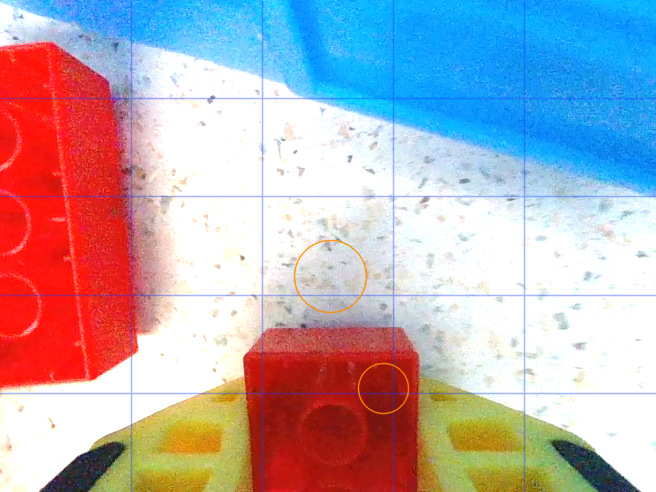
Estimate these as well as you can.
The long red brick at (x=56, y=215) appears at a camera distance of 3.1 inches.
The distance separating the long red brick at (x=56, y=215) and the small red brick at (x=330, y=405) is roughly 2.5 inches.
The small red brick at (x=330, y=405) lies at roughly 2.7 inches from the camera.
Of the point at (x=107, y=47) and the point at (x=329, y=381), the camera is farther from the point at (x=107, y=47).
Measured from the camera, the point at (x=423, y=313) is 3.8 inches away.
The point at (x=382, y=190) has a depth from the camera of 3.8 inches.
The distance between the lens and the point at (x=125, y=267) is 3.5 inches.
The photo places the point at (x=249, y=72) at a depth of 3.7 inches.
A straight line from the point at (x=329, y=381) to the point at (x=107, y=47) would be 3.6 inches long.
